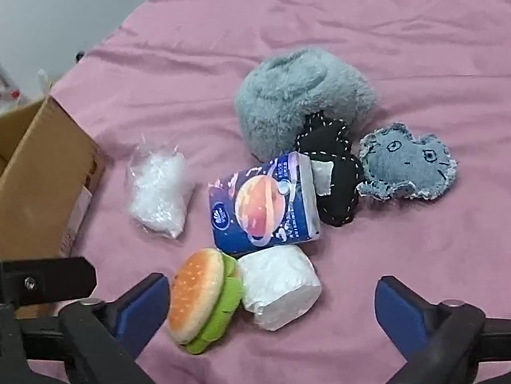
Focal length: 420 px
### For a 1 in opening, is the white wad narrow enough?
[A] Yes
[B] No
[B]

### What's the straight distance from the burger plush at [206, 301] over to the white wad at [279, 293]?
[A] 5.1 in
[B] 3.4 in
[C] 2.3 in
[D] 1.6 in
[D]

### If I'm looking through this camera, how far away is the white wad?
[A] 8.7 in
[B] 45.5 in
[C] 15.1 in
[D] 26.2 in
[A]

